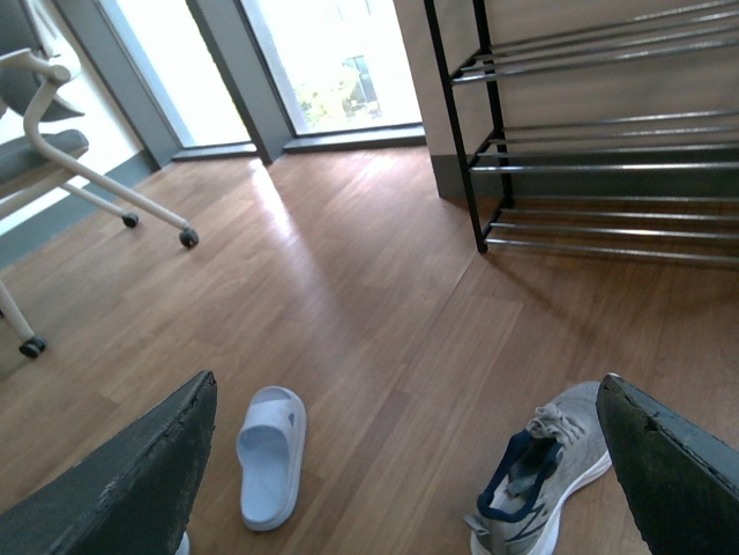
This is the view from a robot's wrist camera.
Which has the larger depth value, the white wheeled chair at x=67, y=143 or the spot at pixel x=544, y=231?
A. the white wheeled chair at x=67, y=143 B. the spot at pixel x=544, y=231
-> A
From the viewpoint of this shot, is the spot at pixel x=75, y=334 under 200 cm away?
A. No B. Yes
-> B
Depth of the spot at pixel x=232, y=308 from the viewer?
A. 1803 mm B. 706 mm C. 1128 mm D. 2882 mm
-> C
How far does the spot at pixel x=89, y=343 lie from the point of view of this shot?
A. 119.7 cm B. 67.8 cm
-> A
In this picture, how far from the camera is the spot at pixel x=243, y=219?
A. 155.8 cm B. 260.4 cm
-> A
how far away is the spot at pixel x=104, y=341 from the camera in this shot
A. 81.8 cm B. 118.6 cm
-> B
